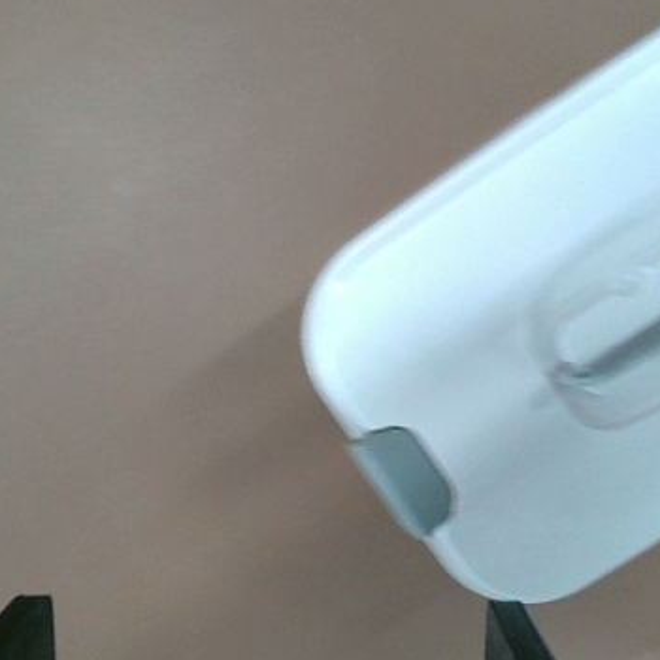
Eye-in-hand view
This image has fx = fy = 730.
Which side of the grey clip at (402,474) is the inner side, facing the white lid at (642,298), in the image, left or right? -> right
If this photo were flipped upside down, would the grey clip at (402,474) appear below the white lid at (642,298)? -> no
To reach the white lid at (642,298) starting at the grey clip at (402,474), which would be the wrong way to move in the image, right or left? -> left
